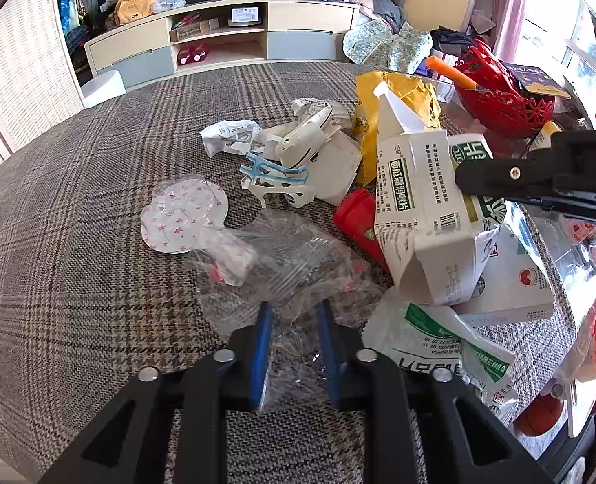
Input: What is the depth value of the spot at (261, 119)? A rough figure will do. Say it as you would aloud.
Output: twenty-four centimetres
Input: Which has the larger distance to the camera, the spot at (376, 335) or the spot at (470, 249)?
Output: the spot at (376, 335)
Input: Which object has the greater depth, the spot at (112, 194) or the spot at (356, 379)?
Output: the spot at (112, 194)
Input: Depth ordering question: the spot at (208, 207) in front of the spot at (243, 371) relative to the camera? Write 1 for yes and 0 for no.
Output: 0
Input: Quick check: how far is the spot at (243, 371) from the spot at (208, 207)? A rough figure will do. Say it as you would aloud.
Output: twelve centimetres
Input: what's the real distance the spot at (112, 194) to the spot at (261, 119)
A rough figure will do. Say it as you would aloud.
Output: seventeen centimetres
